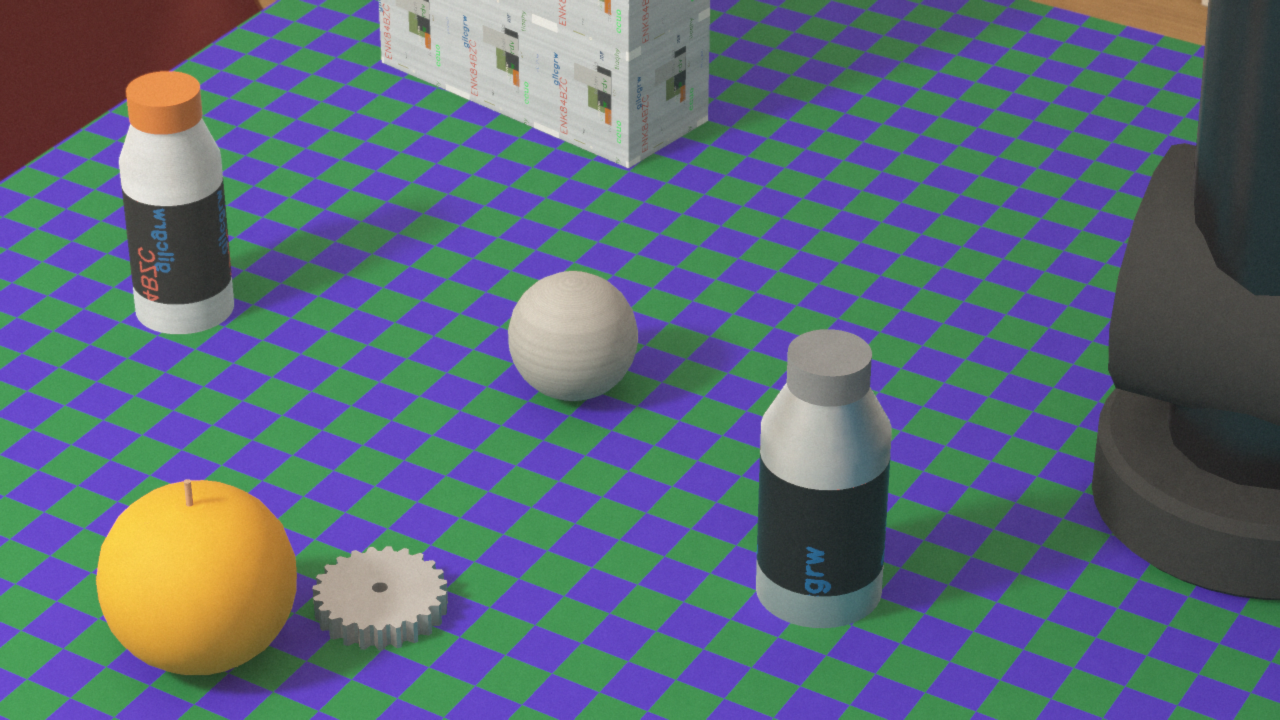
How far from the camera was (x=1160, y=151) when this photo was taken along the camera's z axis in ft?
4.529

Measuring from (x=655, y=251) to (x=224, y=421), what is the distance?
0.720 ft

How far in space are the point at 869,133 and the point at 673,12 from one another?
0.383 ft

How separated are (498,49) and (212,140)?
0.206 metres

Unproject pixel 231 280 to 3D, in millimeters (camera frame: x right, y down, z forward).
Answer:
(-175, -34, 1260)

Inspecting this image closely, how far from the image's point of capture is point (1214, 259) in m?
1.061

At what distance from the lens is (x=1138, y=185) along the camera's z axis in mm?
1355

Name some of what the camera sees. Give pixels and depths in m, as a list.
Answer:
- gear (380, 598): 1.087 m

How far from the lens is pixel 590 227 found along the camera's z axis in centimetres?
132.3

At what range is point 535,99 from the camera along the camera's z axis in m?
1.386

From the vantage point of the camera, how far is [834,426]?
104.5 centimetres

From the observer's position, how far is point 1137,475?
1110 mm

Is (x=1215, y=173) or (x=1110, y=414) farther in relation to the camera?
(x=1110, y=414)

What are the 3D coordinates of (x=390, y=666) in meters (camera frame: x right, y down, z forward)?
(-0.091, 0.111, 1.070)

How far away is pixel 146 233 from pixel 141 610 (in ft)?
0.795

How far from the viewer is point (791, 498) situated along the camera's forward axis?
3.477 feet

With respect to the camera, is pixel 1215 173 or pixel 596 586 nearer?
pixel 1215 173

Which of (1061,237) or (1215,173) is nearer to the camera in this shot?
(1215,173)
